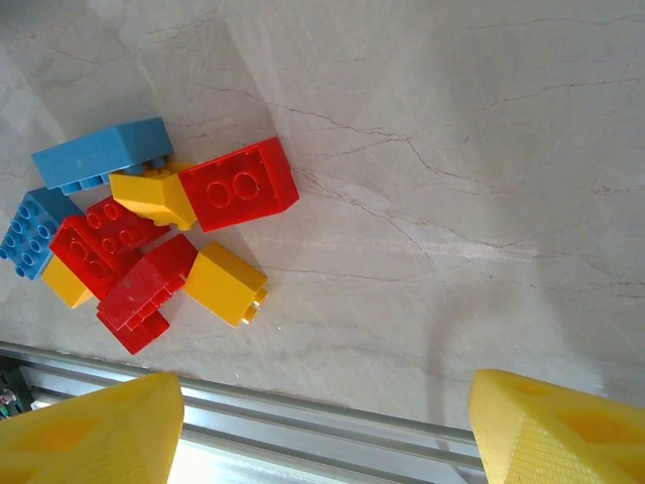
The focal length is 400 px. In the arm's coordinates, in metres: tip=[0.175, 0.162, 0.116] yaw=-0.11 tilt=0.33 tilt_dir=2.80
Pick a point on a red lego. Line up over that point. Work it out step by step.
Red lego: pixel (238, 187)
Going straight down, the gripper lands at: (395, 235)
Offset right in the picture ≈ -0.070 m
Offset up in the picture ≈ 0.024 m
Picture right, in the arm's axes = (cos(yaw), sin(yaw)) = (cos(-0.11), sin(-0.11)) = (0.994, -0.110)
Picture up, in the arm's axes = (-sin(yaw), cos(yaw)) = (0.110, 0.994)
Move = offset right · picture right + offset up · picture up = -0.070 · (0.994, -0.110) + 0.024 · (0.110, 0.994) = (-0.067, 0.032) m
New position = tip + move = (0.175, 0.162) + (-0.067, 0.032) = (0.108, 0.194) m
Length of the move = √((-0.067)² + 0.032²) = 0.074 m
Lined up before moving (within 0.02 m)? 0.074 ≥ 0.02, so no
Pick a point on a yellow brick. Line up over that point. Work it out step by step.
Yellow brick: pixel (220, 281)
Going straight down, the gripper lands at: (395, 235)
Offset right in the picture ≈ -0.091 m
Offset up in the picture ≈ -0.031 m
Picture right, in the arm's axes = (cos(yaw), sin(yaw)) = (cos(-0.11), sin(-0.11)) = (0.994, -0.110)
Picture up, in the arm's axes = (-sin(yaw), cos(yaw)) = (0.110, 0.994)
Move = offset right · picture right + offset up · picture up = -0.091 · (0.994, -0.110) + (-0.031) · (0.110, 0.994) = (-0.094, -0.021) m
New position = tip + move = (0.175, 0.162) + (-0.094, -0.021) = (0.081, 0.141) m
Length of the move = √((-0.094)² + (-0.021)²) = 0.096 m
Lined up before moving (within 0.02 m)? 0.096 ≥ 0.02, so no
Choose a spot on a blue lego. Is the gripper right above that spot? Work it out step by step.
Blue lego: pixel (77, 165)
Going straight down, the gripper lands at: (395, 235)
Offset right in the picture ≈ -0.154 m
Offset up in the picture ≈ 0.032 m
Picture right, in the arm's axes = (cos(yaw), sin(yaw)) = (cos(-0.11), sin(-0.11)) = (0.994, -0.110)
Picture up, in the arm's axes = (-sin(yaw), cos(yaw)) = (0.110, 0.994)
Move = offset right · picture right + offset up · picture up = -0.154 · (0.994, -0.110) + 0.032 · (0.110, 0.994) = (-0.150, 0.049) m
New position = tip + move = (0.175, 0.162) + (-0.150, 0.049) = (0.025, 0.211) m
Length of the move = √((-0.150)² + 0.049²) = 0.158 m
Lined up (within 0.02 m)? 0.158 ≥ 0.02, so no
